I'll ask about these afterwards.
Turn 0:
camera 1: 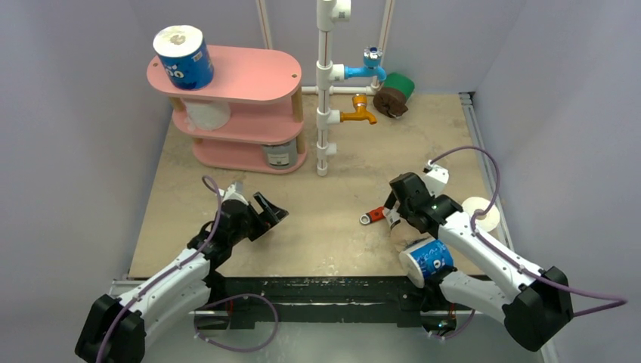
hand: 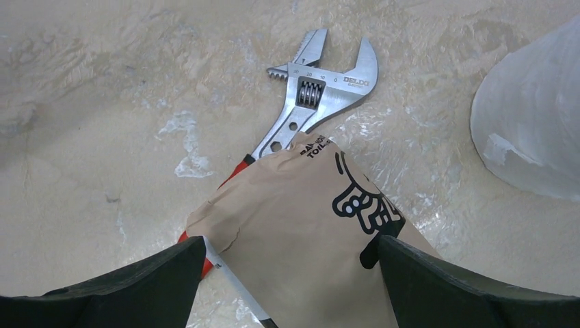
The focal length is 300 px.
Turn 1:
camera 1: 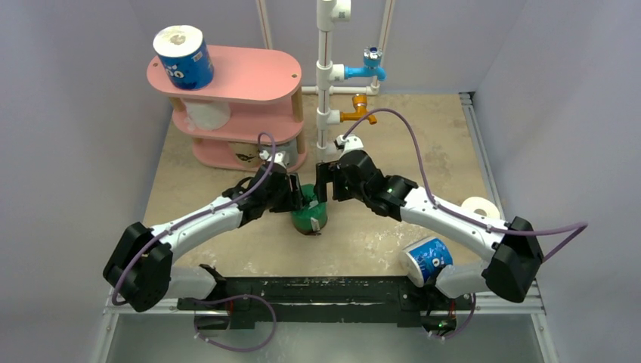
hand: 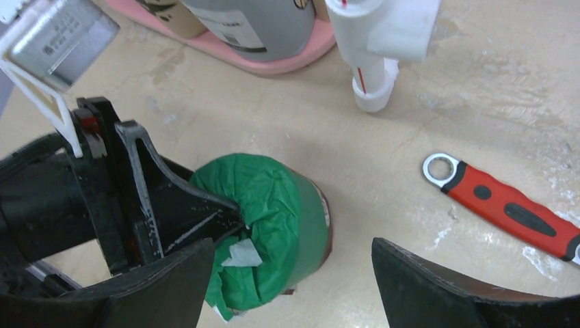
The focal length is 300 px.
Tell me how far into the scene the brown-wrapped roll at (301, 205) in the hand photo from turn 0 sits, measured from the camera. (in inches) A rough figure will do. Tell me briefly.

Roughly 6 inches.

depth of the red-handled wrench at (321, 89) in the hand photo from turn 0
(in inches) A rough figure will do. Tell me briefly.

I'd estimate 9 inches.

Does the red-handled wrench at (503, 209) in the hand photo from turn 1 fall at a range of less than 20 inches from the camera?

yes

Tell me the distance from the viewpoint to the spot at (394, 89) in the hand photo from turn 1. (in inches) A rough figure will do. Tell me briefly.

Approximately 12 inches.

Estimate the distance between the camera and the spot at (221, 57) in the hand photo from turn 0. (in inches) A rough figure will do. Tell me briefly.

10 inches.

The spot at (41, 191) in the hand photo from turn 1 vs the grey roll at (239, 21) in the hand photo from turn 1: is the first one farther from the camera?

no

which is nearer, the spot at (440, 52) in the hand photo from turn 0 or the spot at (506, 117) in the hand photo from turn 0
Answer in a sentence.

Pretty sure it's the spot at (506, 117) in the hand photo from turn 0.

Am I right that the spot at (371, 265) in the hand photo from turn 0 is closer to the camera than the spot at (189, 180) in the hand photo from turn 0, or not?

yes

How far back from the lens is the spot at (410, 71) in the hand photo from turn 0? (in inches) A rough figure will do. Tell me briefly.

The depth is 9 inches.

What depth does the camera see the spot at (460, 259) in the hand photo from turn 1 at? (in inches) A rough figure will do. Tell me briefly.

11 inches.

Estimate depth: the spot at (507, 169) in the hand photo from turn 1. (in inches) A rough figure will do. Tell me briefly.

That's 11 inches.

